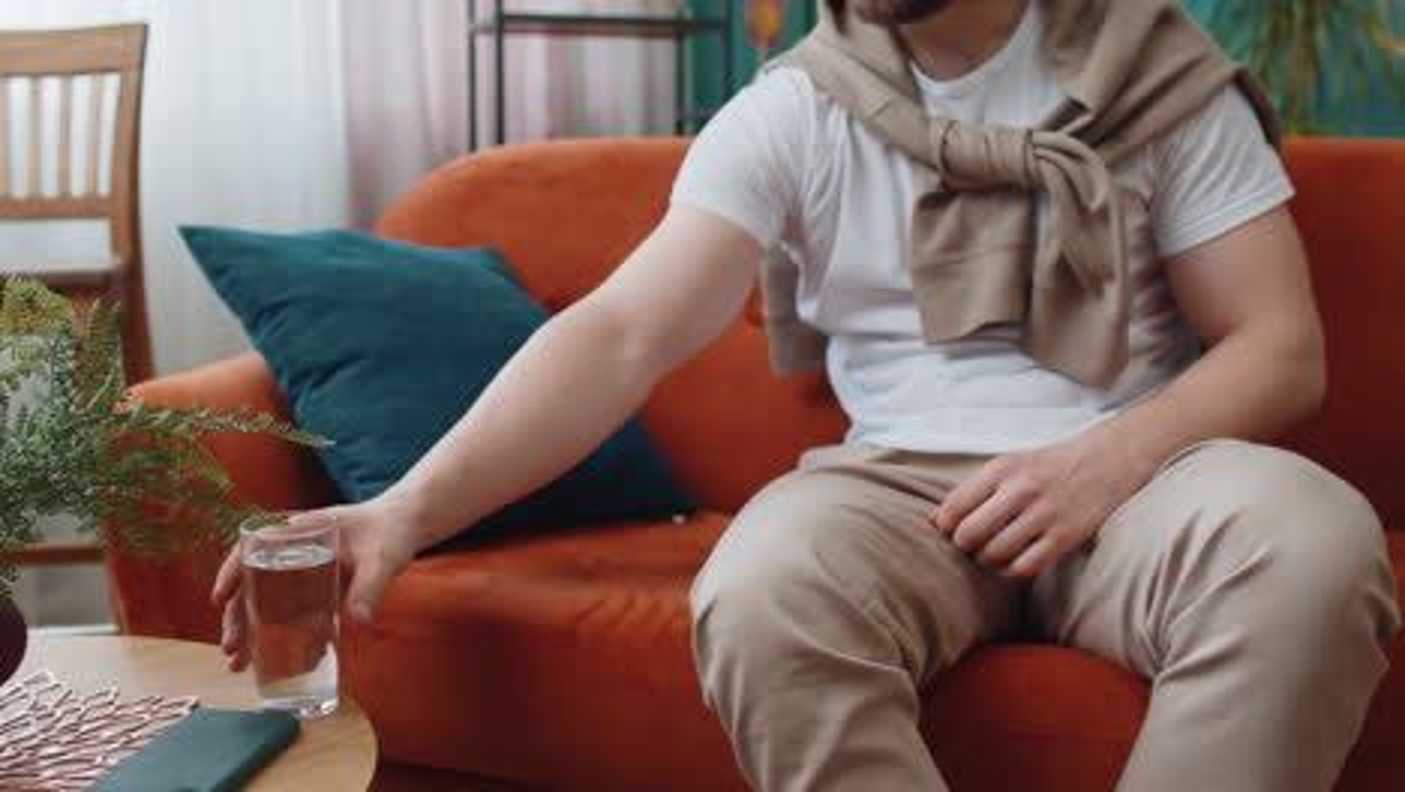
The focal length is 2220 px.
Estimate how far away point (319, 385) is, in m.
1.954
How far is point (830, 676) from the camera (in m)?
1.469
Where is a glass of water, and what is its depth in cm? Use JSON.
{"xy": [292, 610], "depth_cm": 143.3}
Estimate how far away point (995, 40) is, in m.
1.831
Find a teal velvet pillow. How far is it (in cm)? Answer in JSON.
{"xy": [409, 364], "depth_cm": 196.4}
